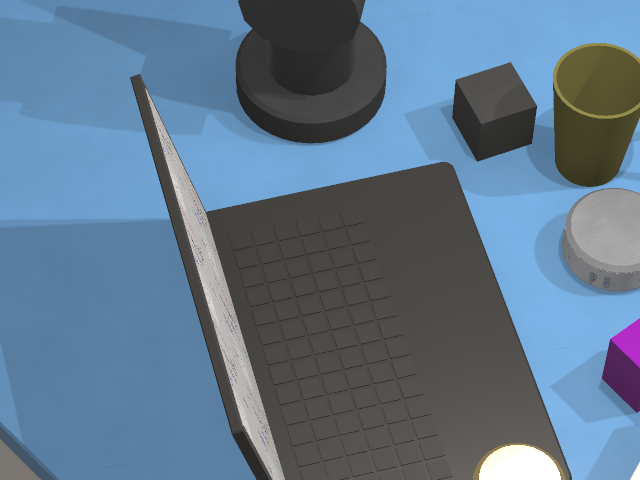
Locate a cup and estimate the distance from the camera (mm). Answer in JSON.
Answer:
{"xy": [596, 92], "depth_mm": 1865}

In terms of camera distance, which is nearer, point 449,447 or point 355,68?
point 449,447

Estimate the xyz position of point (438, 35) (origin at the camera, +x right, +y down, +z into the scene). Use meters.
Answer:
(0.105, -0.181, 1.971)

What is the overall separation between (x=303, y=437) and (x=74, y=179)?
322 mm

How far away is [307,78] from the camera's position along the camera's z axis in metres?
1.867

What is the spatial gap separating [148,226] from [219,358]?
13.21 inches

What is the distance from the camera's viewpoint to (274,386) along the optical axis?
174.5cm

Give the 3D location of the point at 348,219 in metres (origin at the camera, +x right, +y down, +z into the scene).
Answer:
(0.024, -0.017, 1.838)

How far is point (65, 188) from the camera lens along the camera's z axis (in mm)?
1870

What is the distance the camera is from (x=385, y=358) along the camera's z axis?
1760 millimetres

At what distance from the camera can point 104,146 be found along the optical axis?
1896 millimetres

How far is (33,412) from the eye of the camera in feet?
5.719

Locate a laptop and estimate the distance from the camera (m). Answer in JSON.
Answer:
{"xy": [354, 325], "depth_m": 1.779}

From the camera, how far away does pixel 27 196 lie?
6.117 feet

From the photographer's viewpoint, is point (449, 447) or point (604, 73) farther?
point (604, 73)

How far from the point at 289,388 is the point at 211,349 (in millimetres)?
214

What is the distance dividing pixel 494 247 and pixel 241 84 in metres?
0.259

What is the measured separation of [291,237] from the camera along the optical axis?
5.993 feet
